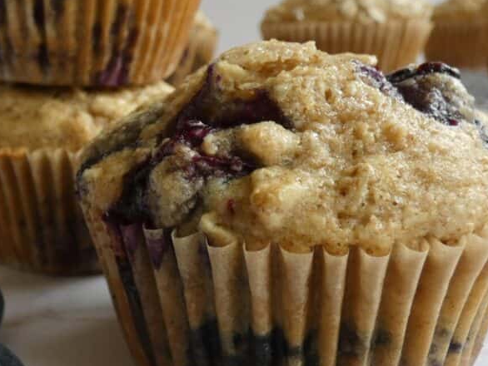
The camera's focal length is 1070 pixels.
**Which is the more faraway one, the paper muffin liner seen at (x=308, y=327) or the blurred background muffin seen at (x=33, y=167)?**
It's the blurred background muffin.

